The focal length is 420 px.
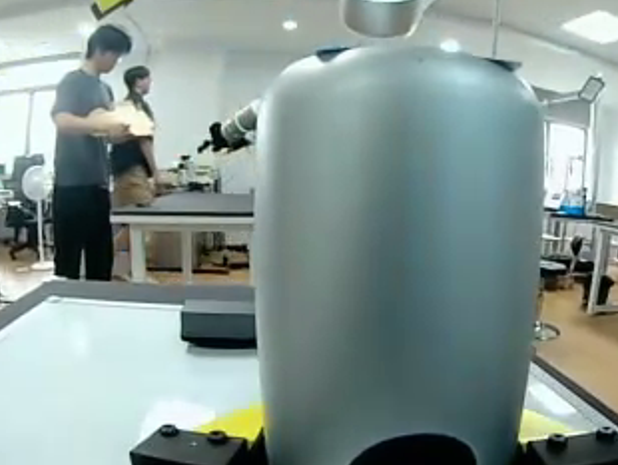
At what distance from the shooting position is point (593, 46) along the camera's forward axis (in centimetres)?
349.8

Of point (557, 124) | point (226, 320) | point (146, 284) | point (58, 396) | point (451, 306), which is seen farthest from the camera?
point (557, 124)

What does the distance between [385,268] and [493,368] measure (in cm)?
2.7

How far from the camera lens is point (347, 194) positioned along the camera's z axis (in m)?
0.066

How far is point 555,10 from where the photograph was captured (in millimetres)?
2943

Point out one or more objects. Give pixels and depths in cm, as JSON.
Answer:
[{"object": "probe", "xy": [399, 244], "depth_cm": 6.4}]

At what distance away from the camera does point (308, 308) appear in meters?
0.070

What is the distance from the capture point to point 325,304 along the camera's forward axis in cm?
6.8

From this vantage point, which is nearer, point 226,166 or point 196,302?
point 196,302

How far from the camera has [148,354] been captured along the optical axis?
14.79 inches

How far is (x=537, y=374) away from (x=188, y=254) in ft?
8.573

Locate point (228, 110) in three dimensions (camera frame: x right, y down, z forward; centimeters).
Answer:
(-101.0, -145.6, 490.4)

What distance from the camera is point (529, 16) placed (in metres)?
3.215

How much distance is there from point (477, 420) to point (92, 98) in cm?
221.0

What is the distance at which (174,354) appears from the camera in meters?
0.381

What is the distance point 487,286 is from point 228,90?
5.210m

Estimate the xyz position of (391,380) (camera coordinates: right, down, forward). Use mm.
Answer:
(13, 24, 65)

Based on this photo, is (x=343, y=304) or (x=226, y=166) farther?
(x=226, y=166)
